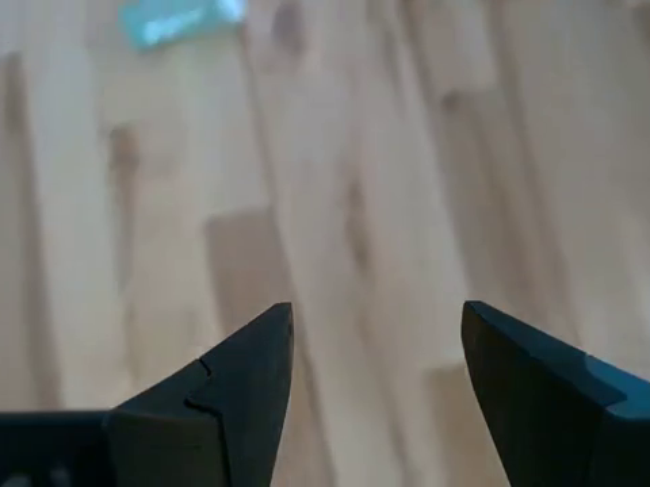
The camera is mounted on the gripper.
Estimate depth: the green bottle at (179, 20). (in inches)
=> 9.5
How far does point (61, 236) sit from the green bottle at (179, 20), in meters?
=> 0.134
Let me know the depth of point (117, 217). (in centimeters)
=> 24.3
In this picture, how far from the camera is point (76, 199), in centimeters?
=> 24.5
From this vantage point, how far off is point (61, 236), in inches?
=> 9.6
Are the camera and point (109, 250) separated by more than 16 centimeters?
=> Yes.
